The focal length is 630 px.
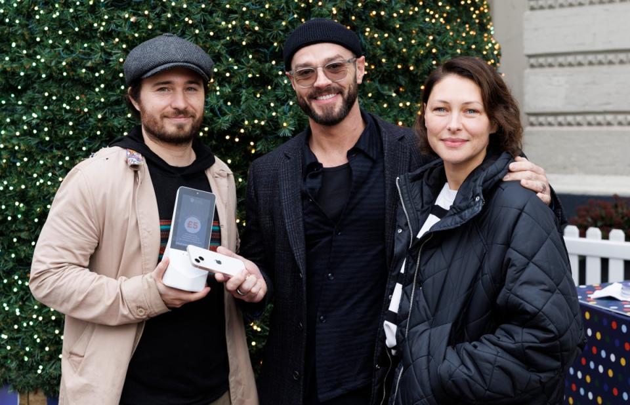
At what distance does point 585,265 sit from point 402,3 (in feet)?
8.49

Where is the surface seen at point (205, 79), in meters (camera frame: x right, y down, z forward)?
(-0.49, -0.55, 2.81)

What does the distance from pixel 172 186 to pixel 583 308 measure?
210cm

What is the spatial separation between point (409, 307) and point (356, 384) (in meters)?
0.66

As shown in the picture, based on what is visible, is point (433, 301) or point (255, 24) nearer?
point (433, 301)

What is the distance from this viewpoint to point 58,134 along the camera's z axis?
3.97m

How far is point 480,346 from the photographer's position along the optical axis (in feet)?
6.38

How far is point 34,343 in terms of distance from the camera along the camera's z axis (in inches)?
164

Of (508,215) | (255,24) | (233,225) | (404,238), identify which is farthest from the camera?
(255,24)

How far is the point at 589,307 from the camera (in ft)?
10.1

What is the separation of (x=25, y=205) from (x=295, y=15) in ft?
6.95

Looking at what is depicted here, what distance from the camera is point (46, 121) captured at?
13.2 feet

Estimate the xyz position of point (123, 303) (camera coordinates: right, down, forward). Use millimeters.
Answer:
(-740, 391, 2428)

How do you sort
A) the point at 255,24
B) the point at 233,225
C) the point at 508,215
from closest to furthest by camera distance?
the point at 508,215
the point at 233,225
the point at 255,24

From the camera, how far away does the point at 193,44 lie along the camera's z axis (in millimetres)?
2777

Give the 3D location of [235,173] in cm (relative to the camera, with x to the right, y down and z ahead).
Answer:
(-53, -19, 415)

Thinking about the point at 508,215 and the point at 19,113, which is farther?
the point at 19,113

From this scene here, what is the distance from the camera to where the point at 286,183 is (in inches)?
115

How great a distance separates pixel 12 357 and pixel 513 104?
3.62m

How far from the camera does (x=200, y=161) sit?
9.32 feet

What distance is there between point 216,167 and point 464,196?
1245 millimetres

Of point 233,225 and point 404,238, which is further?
point 233,225

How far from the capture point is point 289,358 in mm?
2838
